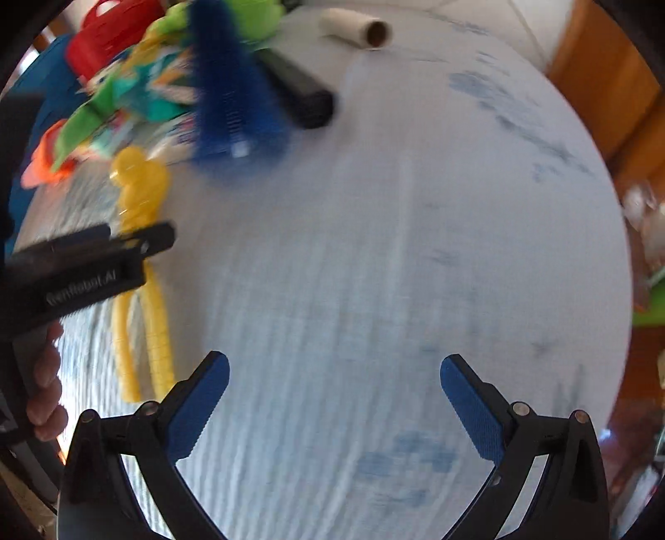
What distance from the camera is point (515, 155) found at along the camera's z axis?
157 millimetres

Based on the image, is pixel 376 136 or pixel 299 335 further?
pixel 376 136

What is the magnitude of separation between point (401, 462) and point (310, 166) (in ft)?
0.649

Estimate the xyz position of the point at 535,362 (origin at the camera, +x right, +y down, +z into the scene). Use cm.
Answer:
(12.9, 5.2, 11.8)

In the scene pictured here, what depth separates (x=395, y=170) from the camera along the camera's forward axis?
0.159 m

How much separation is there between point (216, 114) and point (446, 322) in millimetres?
204

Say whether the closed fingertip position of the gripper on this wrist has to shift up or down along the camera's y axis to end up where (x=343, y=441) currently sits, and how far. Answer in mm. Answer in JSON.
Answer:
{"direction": "down", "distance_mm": 52}

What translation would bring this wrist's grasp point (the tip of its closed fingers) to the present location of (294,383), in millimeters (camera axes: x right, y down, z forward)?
(-22, 20, 2)

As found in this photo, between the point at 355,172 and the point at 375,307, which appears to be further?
the point at 355,172

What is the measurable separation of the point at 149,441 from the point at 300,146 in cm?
19.5

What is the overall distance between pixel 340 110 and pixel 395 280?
15.1 cm

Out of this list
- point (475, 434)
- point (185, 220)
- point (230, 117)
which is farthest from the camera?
point (185, 220)

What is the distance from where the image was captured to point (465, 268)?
138 mm

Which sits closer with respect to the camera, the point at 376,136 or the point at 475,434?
the point at 475,434

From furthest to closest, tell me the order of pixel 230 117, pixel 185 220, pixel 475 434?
pixel 185 220 > pixel 230 117 > pixel 475 434

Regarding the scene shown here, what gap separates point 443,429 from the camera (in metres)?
0.116

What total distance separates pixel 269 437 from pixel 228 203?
0.509 ft

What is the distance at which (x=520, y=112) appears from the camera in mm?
172

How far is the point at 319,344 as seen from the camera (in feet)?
0.446

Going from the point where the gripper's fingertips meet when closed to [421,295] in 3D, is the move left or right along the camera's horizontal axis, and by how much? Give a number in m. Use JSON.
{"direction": "right", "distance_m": 0.049}

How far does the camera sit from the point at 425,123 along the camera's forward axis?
170mm

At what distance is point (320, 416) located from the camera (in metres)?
0.126

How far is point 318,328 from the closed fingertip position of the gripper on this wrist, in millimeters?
16

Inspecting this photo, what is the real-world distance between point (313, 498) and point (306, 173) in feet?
0.694

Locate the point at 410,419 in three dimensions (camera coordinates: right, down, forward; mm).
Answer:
(43, 76, 120)

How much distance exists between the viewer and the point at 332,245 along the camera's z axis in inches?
5.88

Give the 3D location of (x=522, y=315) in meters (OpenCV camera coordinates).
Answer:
(0.119, 0.022, 0.127)
